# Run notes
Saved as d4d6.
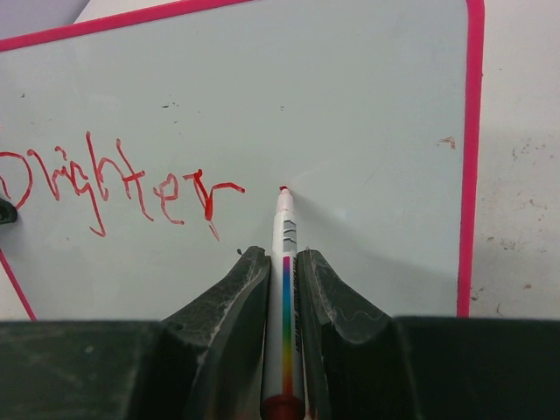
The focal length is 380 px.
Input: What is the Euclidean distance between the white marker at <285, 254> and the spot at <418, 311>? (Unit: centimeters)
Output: About 10.0 centimeters.
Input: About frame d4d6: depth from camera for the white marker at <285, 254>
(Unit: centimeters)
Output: Around 13.7 centimeters.
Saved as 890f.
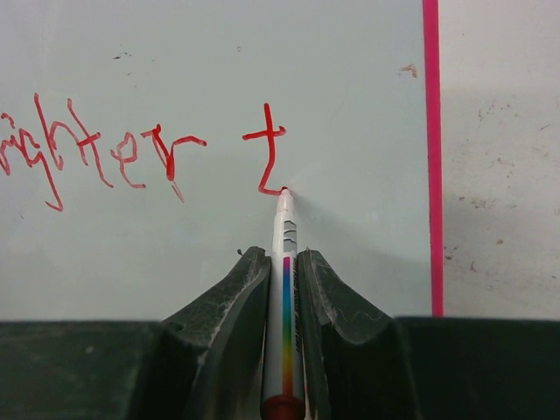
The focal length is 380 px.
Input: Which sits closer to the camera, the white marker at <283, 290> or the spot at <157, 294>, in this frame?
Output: Should be the white marker at <283, 290>.
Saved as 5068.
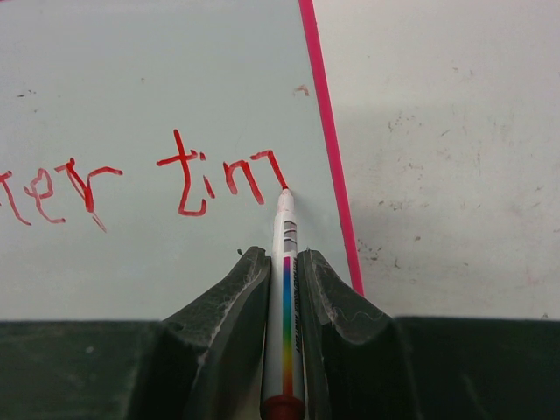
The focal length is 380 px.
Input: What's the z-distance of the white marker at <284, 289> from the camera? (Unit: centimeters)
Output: Roughly 12.1 centimeters.
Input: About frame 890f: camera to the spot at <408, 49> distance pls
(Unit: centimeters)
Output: About 15.2 centimeters from the camera.
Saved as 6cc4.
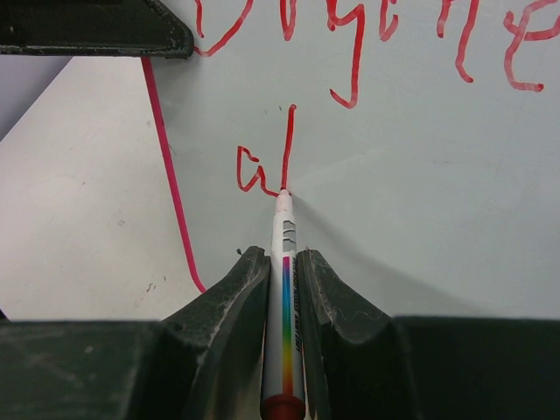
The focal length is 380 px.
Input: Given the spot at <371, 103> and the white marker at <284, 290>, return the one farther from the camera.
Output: That would be the spot at <371, 103>.
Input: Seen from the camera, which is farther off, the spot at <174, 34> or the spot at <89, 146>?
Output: My answer is the spot at <89, 146>.
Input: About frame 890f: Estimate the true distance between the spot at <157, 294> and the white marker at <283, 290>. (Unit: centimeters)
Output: About 16.1 centimeters apart.
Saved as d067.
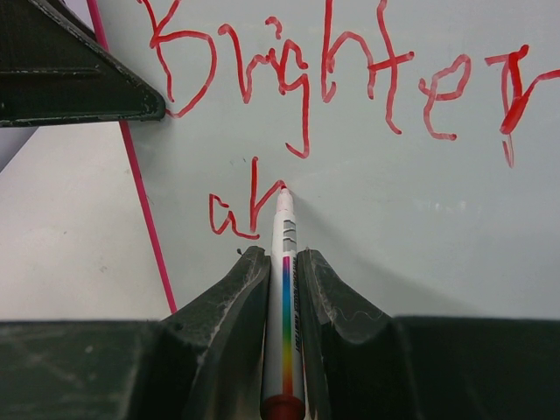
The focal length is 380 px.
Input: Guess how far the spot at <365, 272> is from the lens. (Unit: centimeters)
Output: That's 19.4 centimeters.
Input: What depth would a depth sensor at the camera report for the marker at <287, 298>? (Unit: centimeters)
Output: About 11.7 centimeters.
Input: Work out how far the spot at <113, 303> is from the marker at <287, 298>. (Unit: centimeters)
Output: I'd say 29.9 centimeters.
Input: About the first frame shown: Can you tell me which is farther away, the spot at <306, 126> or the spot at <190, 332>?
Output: The spot at <306, 126> lies farther out.
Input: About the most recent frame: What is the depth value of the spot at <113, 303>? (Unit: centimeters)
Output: 36.2 centimeters, roughly.
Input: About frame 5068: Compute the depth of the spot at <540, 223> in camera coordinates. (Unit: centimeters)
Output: The depth is 29.8 centimeters.
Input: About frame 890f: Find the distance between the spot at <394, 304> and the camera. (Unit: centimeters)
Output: The spot at <394, 304> sits about 20.4 centimeters away.
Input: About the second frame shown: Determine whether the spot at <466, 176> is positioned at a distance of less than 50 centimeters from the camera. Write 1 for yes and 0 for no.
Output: 1
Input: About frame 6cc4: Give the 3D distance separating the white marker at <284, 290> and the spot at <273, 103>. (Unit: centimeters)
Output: Looks like 9.5 centimeters.
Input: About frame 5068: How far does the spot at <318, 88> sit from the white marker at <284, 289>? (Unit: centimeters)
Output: 9.8 centimeters
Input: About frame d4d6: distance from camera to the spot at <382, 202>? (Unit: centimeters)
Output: It's 18.0 centimeters away.
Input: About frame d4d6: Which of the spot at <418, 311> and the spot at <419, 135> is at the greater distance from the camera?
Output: The spot at <418, 311> is deeper.
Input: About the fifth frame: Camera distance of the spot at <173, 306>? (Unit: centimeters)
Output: Looks like 28.2 centimeters.
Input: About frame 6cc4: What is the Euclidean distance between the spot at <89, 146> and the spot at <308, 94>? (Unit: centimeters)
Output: Straight line: 35.9 centimeters.
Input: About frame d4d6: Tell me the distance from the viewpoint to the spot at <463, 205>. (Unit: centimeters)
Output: 16.6 centimeters from the camera.
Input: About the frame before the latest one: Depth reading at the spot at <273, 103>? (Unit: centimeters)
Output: About 17.8 centimeters.
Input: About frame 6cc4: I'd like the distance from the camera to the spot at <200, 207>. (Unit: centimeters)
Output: The depth is 23.7 centimeters.
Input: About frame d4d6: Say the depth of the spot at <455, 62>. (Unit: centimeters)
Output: That's 14.6 centimeters.
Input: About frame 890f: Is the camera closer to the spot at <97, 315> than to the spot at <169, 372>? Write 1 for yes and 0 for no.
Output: 0
